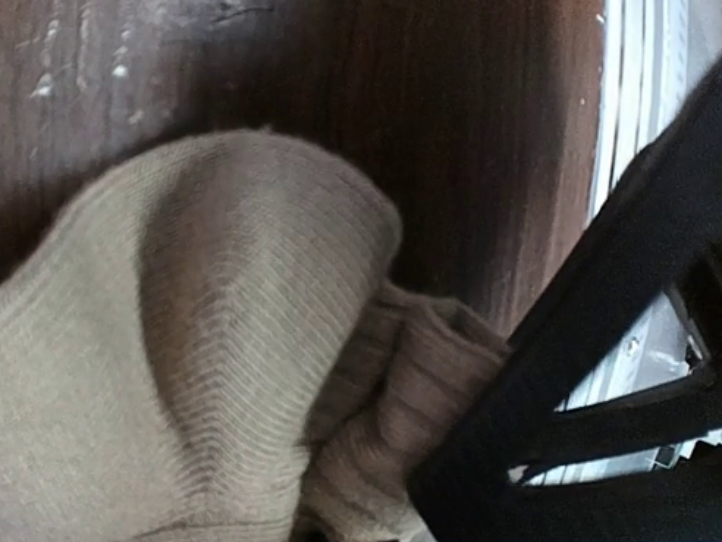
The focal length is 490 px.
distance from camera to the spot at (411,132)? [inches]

3.4

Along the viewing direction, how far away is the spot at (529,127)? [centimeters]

11.6

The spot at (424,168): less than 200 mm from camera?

Yes

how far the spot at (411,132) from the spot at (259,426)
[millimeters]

56

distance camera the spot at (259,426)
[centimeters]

6.4

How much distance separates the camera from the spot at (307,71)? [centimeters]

6.8

